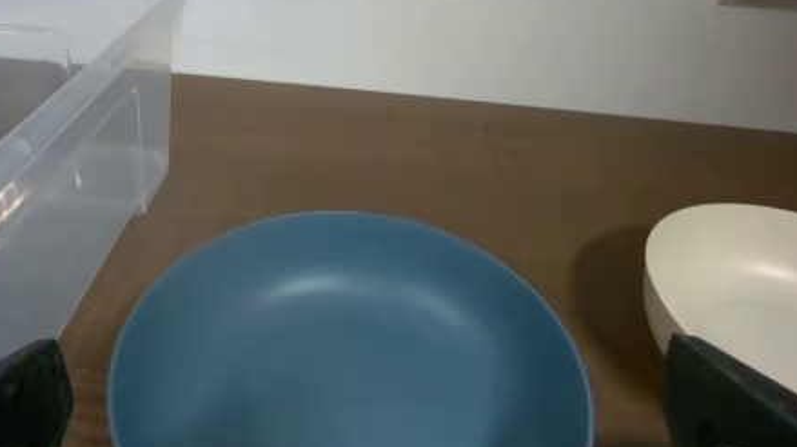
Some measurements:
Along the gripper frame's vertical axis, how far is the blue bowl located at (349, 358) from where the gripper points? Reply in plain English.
For the arm to point straight at the blue bowl located at (349, 358), its up/down shift in the gripper's own frame is 15.7 cm down.
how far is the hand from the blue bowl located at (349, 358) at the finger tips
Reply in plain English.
From the end effector fingertips to the blue bowl it is 23.0 cm.
